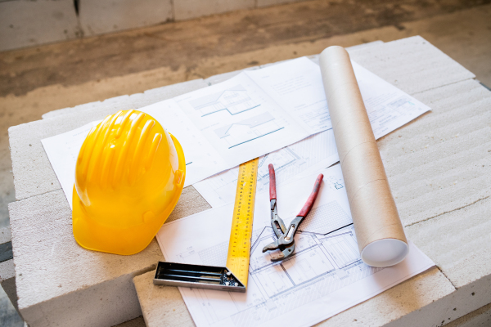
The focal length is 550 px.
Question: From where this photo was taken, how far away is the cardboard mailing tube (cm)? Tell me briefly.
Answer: Looks like 108.3 cm.

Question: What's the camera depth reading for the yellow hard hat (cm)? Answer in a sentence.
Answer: It's roughly 96.8 cm from the lens.

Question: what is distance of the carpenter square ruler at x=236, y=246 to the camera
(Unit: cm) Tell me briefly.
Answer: Maybe 104.5 cm.

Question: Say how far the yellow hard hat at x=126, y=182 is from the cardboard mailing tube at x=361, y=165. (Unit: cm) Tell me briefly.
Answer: Close to 45.2 cm.

